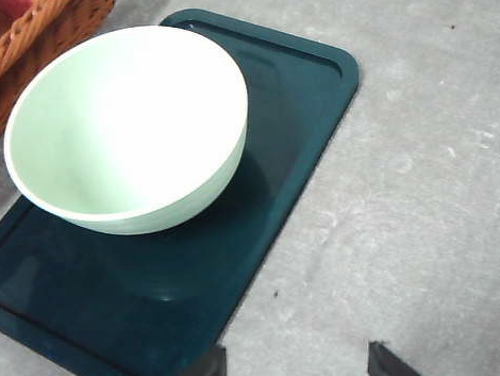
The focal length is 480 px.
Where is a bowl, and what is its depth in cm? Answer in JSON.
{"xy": [127, 132], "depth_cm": 31.3}
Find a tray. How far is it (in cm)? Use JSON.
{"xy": [121, 309], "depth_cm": 27.8}
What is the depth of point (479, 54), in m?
0.340
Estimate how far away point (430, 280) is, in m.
0.273
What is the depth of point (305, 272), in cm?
28.1
